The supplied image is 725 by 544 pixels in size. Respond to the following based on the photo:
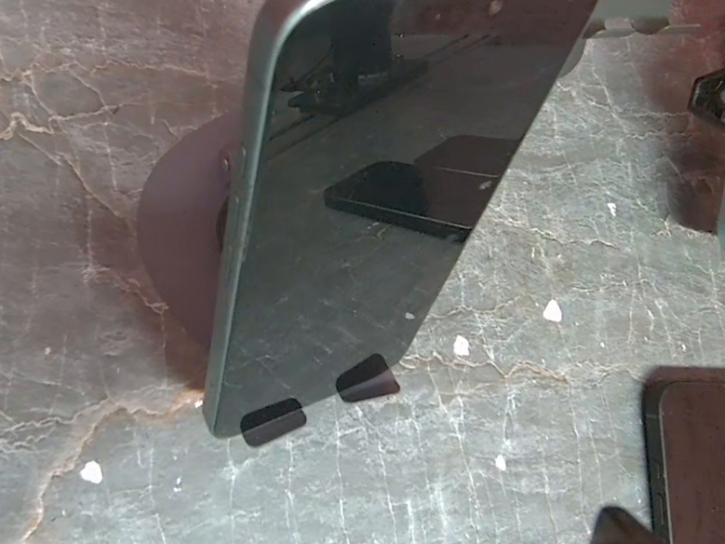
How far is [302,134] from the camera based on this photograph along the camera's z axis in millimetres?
106

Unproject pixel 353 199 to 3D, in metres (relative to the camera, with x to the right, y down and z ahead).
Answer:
(-0.003, -0.014, 0.130)

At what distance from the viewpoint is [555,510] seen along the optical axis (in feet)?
0.894

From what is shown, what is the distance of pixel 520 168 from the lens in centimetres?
28.7

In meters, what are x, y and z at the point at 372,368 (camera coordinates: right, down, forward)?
(0.002, 0.028, 0.215)

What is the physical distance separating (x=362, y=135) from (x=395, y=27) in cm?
2.2

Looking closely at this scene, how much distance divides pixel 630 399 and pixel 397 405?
0.113m

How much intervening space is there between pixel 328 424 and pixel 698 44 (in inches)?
10.88

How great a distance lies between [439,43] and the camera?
10.7 centimetres

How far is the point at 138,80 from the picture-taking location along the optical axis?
214 mm

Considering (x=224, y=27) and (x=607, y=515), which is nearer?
(x=607, y=515)

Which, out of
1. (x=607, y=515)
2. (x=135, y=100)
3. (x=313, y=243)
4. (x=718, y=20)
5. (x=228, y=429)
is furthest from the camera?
(x=718, y=20)

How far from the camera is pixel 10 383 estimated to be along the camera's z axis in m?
0.187

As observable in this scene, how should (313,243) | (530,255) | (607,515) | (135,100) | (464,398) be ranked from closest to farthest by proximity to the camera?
(607,515) → (313,243) → (135,100) → (464,398) → (530,255)

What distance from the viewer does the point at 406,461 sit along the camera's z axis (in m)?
0.246

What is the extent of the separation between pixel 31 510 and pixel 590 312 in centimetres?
22.9

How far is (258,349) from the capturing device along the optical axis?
16.1 centimetres

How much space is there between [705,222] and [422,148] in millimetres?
255

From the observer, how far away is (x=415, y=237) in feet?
0.518

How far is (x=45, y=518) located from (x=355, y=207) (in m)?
0.138

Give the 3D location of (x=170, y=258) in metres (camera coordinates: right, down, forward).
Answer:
(-0.067, -0.005, 0.213)

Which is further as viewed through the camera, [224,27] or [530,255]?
[530,255]
